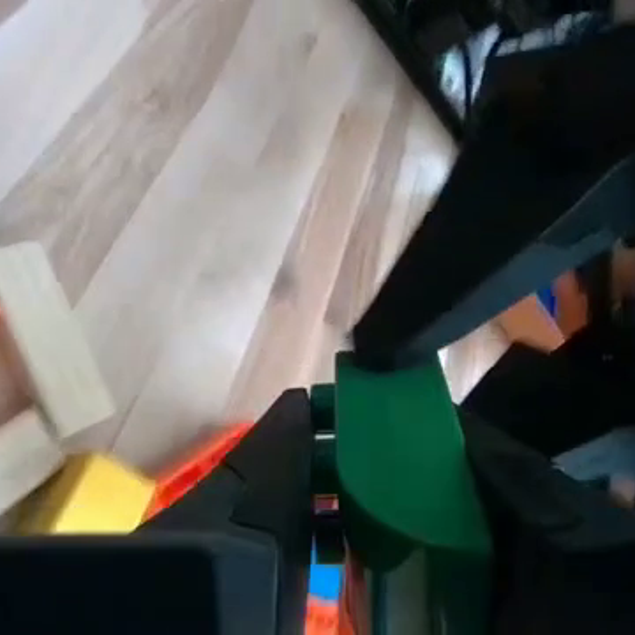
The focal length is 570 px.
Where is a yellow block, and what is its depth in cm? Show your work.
Location: (96, 496)
Edge pixels: (41, 493), (152, 493)
Size in the image = 152 − 41 = 111 px
Physical size ≈ 3.8 cm
Depth = focal length × physical size / size in the image = 570 × 3.8 / 111 = 19.5 cm
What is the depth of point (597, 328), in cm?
16.4
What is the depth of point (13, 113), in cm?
24.0
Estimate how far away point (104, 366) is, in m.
0.24
